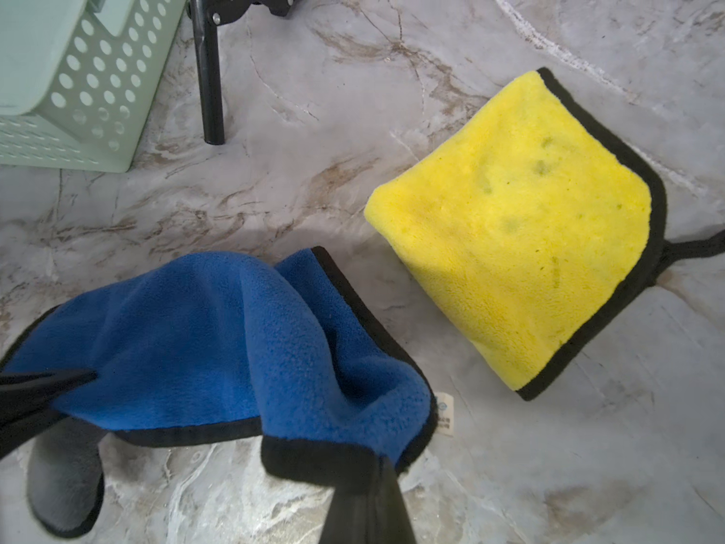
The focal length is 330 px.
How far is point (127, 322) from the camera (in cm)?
18.2
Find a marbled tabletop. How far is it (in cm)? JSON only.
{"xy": [664, 452], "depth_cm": 18.5}
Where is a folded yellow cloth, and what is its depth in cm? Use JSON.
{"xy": [523, 226], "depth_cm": 21.1}
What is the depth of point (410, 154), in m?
0.254
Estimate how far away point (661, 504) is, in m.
0.180
